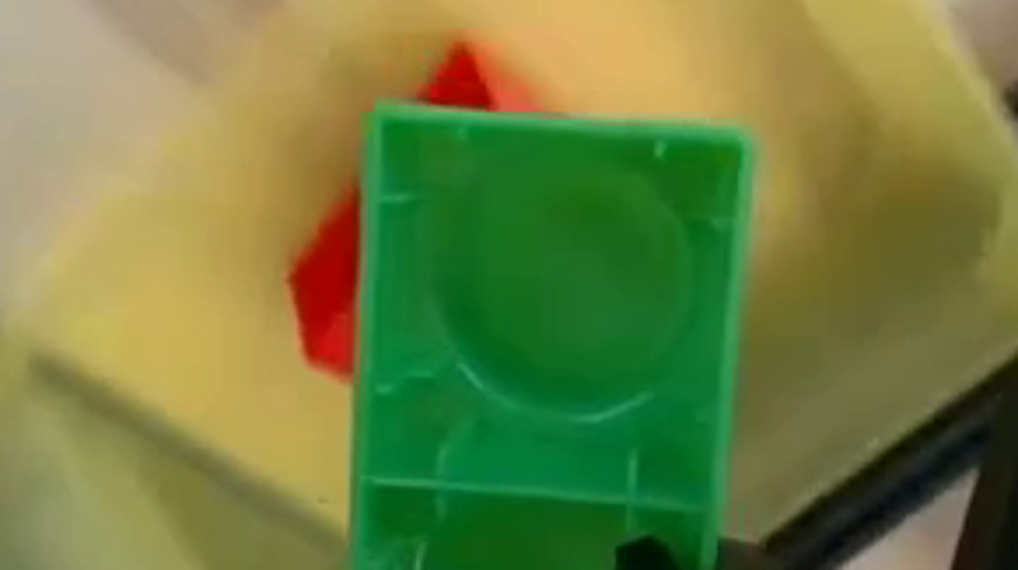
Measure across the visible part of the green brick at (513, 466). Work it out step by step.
Physical span ≈ 3.3 cm
Edge pixels: (353, 459), (726, 476)
Span in pixels = √((726 - 353)² + (476 - 459)²) = 373 px
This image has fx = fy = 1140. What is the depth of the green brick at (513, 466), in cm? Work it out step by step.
Depth = focal length × physical span / span in pixels = 1140 × 3.3 / 373 = 10.1 cm
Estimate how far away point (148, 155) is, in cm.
22.2
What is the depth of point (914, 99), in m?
0.21
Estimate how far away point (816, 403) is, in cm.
23.8
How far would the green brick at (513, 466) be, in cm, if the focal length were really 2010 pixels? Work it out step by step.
Depth = focal length × physical span / span in pixels = 2010 × 3.3 / 373 = 17.8 cm
